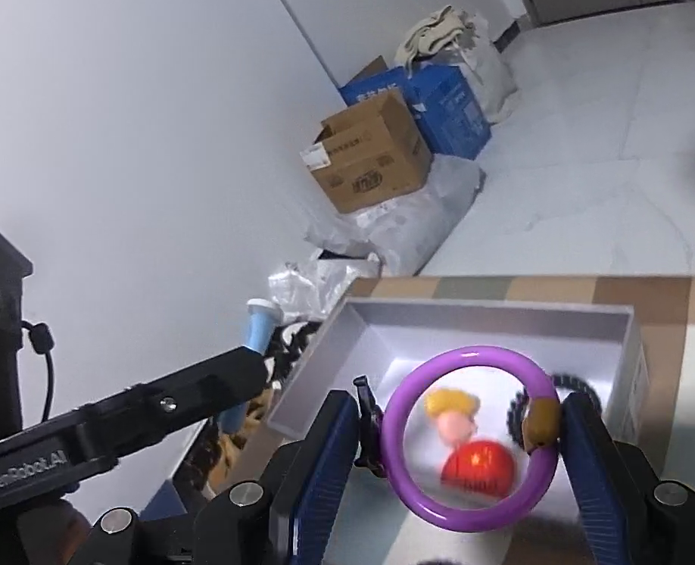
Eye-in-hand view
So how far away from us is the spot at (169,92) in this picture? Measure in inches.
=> 39.4 inches
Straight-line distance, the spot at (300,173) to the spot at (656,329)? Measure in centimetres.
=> 114.4 centimetres
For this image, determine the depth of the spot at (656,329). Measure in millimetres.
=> 218 millimetres
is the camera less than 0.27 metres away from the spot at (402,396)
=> yes
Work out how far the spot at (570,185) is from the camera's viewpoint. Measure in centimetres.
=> 102.5 centimetres
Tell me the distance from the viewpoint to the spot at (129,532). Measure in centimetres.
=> 7.1 centimetres
